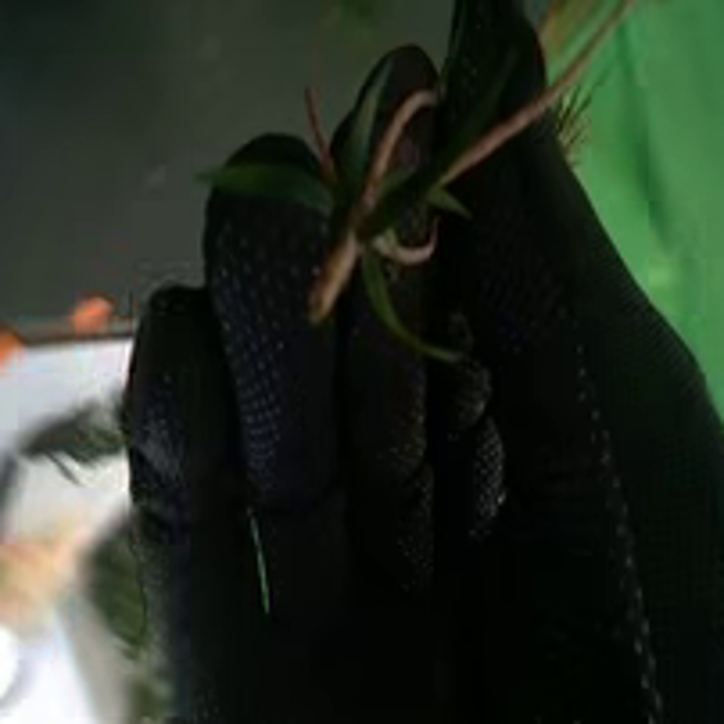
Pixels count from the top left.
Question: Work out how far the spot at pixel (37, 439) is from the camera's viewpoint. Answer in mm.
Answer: 200 mm

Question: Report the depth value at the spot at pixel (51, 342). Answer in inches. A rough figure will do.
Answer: 6 in

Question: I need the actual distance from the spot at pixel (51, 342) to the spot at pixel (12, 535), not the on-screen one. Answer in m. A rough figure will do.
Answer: 0.16 m

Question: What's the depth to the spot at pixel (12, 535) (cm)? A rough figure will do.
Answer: 26 cm

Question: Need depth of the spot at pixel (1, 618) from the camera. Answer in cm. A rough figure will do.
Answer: 29 cm

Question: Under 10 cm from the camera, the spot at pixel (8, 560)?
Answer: no

